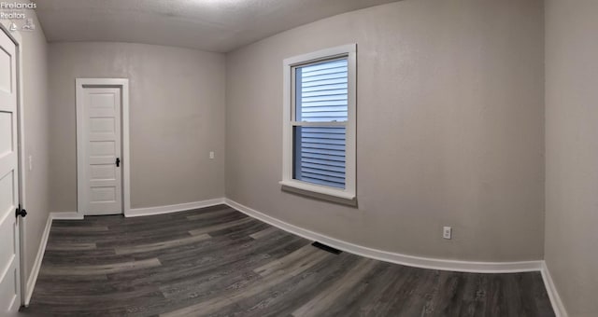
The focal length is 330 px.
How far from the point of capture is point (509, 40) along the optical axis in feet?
8.83

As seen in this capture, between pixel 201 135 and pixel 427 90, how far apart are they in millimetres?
3598

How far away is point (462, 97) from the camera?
282cm

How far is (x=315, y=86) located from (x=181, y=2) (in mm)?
1653

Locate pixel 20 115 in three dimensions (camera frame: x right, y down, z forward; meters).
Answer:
(-1.93, -0.30, 2.29)

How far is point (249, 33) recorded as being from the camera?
4.23m

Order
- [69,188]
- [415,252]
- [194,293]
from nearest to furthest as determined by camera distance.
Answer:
[194,293], [415,252], [69,188]

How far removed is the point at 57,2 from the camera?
3094 millimetres

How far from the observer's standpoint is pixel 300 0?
312 cm

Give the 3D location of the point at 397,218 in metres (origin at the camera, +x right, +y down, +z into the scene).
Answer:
(0.93, 0.57, 3.15)

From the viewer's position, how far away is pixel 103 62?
466 centimetres

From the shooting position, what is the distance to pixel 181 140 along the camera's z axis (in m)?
5.17

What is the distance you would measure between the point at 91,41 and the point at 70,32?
51 centimetres

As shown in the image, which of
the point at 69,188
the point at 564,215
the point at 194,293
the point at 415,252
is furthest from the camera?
the point at 69,188

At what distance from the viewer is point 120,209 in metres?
4.91

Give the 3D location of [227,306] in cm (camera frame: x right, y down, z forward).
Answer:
(-52, 107, 240)

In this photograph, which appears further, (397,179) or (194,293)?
(397,179)

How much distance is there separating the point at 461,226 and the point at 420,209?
0.36 m

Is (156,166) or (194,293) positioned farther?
(156,166)

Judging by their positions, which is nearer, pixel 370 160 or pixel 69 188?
pixel 370 160

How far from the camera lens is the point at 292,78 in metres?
4.16

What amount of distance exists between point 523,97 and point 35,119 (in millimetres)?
4414

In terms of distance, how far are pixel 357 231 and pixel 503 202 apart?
133 cm
